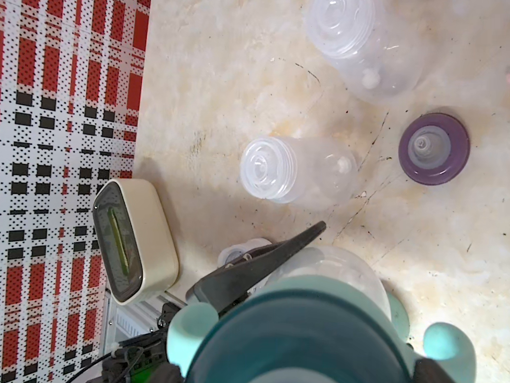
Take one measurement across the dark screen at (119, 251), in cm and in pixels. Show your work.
Actual size ≈ 18.6 cm
Endpoints: (102, 189), (132, 295)
Size in pixels = √((132 - 102)² + (295 - 189)²) = 110 px
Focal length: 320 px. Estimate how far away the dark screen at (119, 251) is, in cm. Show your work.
Depth = focal length × actual size / size in pixels = 320 × 18.6 / 110 = 54.1 cm
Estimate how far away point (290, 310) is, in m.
0.085
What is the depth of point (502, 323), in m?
0.304
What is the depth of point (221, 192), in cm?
51.3
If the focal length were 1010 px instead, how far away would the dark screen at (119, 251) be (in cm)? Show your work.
Depth = focal length × actual size / size in pixels = 1010 × 18.6 / 110 = 170.8 cm
